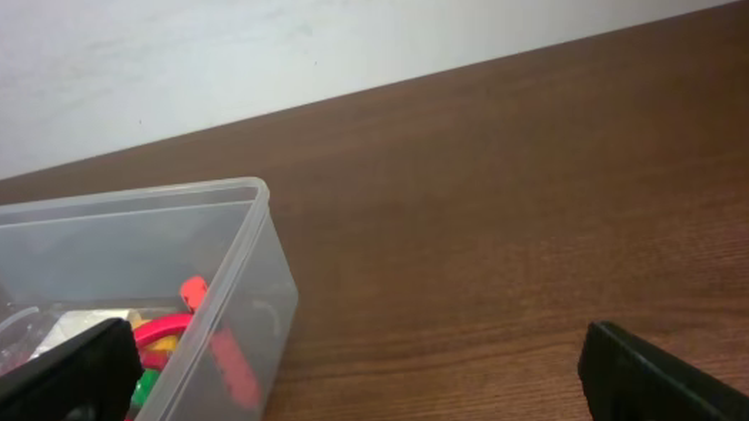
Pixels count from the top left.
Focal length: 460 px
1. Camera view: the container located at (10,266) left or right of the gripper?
left
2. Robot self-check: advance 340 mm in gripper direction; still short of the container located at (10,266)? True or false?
false
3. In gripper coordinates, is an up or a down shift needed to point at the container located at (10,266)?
down
